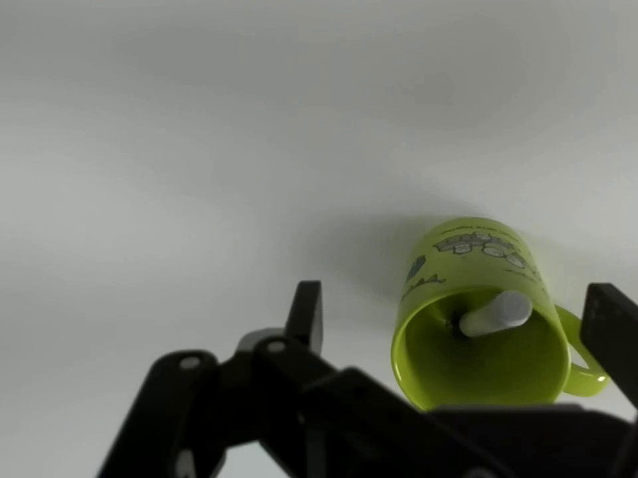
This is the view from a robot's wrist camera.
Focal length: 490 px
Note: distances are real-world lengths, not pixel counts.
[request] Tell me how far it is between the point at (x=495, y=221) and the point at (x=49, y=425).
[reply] Approx. 0.452 m
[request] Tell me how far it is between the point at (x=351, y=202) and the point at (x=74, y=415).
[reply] Approx. 0.346 m
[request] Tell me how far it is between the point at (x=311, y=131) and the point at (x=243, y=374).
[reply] Approx. 0.218 m
